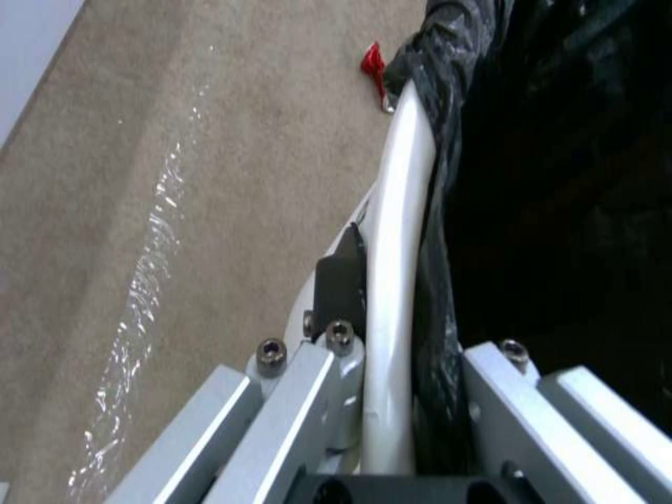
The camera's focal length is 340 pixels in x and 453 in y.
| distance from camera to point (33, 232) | 0.441 meters. |
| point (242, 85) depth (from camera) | 0.636 meters. |
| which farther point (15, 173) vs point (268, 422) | Point (15, 173). |
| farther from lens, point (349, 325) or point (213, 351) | Point (213, 351). |
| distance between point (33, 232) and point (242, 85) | 0.364 meters. |
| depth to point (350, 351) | 0.096 meters. |
